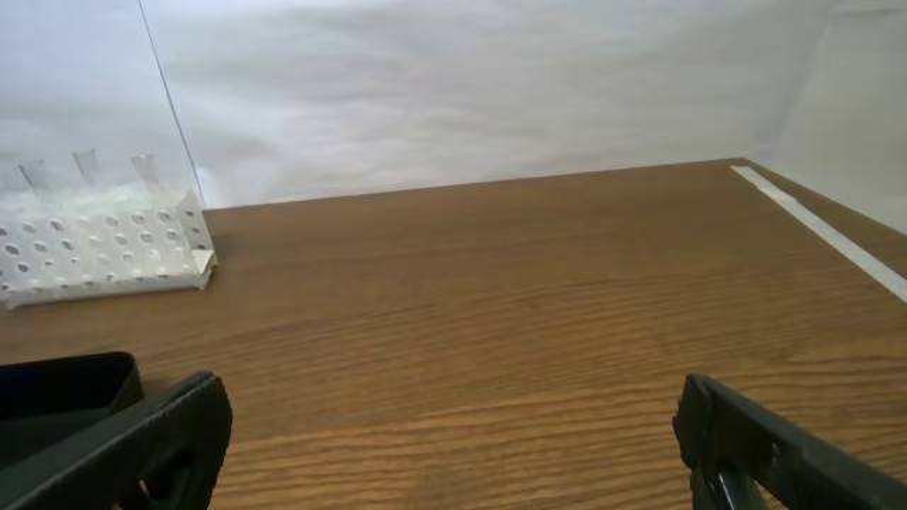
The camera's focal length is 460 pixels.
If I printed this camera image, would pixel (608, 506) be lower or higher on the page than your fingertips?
Lower.
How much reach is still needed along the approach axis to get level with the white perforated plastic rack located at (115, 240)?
0.266 m.
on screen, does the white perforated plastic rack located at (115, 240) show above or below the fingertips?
Above.
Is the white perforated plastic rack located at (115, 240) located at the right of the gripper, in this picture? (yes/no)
No.
